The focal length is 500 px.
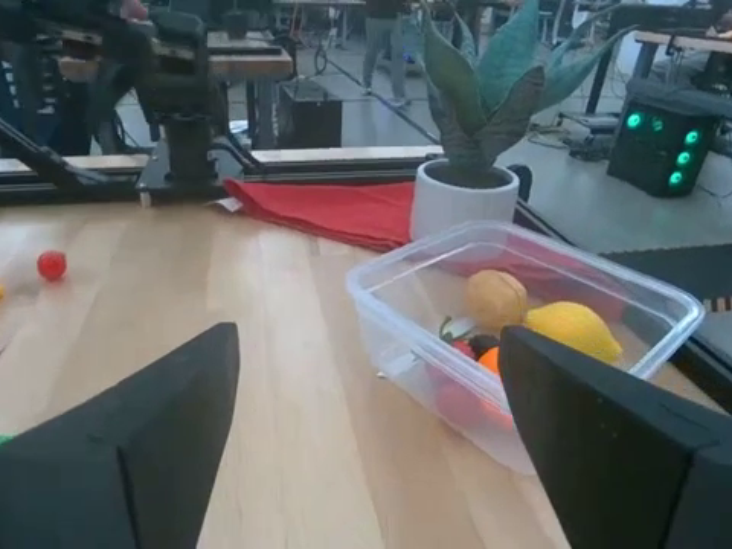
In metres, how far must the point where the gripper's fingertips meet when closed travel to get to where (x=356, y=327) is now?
0.285

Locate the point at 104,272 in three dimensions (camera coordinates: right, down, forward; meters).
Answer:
(-0.244, -0.002, 0.440)

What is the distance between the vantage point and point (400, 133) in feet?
11.956

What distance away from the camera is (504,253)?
0.421m

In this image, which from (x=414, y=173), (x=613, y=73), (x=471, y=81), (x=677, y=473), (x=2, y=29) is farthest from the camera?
(x=613, y=73)

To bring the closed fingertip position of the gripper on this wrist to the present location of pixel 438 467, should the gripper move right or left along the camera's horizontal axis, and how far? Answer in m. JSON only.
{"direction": "right", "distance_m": 0.039}

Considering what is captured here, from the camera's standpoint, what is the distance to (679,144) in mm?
2869

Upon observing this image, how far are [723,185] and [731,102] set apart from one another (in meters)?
0.505

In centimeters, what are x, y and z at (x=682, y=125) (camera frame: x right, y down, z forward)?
(174.4, -82.4, 284.2)

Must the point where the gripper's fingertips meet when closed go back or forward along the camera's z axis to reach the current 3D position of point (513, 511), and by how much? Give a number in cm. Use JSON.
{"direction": "forward", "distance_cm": 15.7}

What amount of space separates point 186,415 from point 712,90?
3882 mm

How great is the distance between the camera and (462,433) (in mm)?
306

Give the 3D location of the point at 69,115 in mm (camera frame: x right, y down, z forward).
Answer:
(-1074, -578, 1691)

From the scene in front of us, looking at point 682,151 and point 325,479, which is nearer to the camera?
point 325,479

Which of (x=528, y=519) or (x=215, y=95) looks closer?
(x=528, y=519)

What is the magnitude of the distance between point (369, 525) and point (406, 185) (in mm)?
464

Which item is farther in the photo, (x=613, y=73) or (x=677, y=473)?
(x=613, y=73)

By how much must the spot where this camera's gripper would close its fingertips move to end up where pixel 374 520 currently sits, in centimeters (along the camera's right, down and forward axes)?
(0.2, 10.9, 14.5)

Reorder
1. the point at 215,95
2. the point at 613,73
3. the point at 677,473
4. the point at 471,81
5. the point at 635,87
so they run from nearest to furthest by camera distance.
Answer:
the point at 677,473 → the point at 471,81 → the point at 215,95 → the point at 635,87 → the point at 613,73

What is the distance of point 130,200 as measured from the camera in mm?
579

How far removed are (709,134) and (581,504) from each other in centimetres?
346.0

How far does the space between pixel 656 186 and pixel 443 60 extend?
308.8cm

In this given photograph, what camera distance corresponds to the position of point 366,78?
4420 mm

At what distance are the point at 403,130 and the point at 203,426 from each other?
3.775 m

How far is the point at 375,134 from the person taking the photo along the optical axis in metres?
3.588

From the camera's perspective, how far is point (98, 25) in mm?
343

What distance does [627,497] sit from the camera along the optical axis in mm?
75
